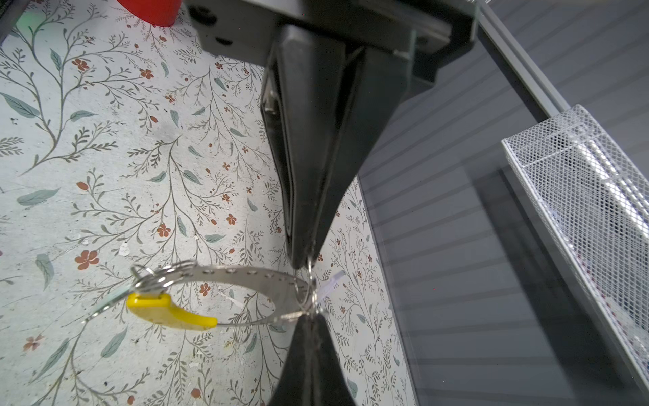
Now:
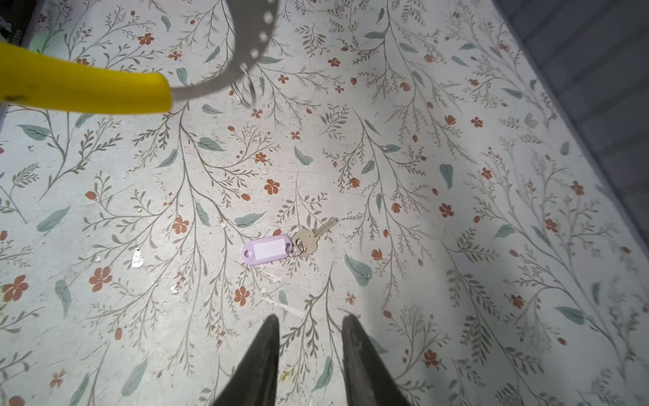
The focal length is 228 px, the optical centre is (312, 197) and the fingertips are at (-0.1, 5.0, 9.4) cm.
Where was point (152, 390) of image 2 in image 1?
[129, 353]
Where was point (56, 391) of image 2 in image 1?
[31, 353]
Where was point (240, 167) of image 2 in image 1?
[212, 200]
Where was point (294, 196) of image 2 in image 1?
[244, 229]
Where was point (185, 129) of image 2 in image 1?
[173, 158]
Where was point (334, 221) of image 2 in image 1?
[265, 251]
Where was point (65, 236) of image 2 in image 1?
[51, 215]
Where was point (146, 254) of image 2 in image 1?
[133, 247]
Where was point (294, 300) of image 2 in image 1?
[238, 296]
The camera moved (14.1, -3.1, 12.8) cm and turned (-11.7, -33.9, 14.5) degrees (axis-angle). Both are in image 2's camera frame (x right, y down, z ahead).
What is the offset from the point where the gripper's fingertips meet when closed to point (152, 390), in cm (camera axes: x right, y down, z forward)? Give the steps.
In image 1: (129, 353)
Lens distortion: small
Without the rotation = (129, 353) rotated by (11.7, 33.9, -14.5) degrees = (326, 286)
Parallax in x = 326 - 152 = 174 px
Pixels from centre = 326 - 312 = 14 px
Depth = (focal length · move right - pixels from centre · move ahead) / parallax = (228 · 14.1 - 14 · 12.8) / 174 = (3214.8 - 179.2) / 174 = 3035.6 / 174 = 17.4 cm
Right of the camera ≈ -12.2 cm
Down from the camera ≈ 13.9 cm
From the fingertips = (right, down, depth) - fingertips = (-12.2, 13.9, 17.4) - (-0.1, 5.0, 9.4) = (-12.1, 8.9, 8.0) cm
If I closed now, would that point be between the fingertips? no
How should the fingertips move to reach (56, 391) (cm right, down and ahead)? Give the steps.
In image 1: (31, 353)
Lens distortion: small
Without the rotation = (31, 353) rotated by (11.7, 33.9, -14.5) degrees = (274, 283)
Parallax in x = 274 - 56 = 218 px
Pixels from centre = 274 - 312 = -38 px
Depth = (focal length · move right - pixels from centre · move ahead) / parallax = (228 · 14.1 - (-38) · 12.8) / 218 = (3214.8 - (-486.4)) / 218 = 3701.2 / 218 = 17.0 cm
Right of the camera ≈ -19.1 cm
Down from the camera ≈ 13.6 cm
From the fingertips = (right, down, depth) - fingertips = (-19.1, 13.6, 17.0) - (-0.1, 5.0, 9.4) = (-19.0, 8.6, 7.6) cm
If I closed now, would that point be between the fingertips? no
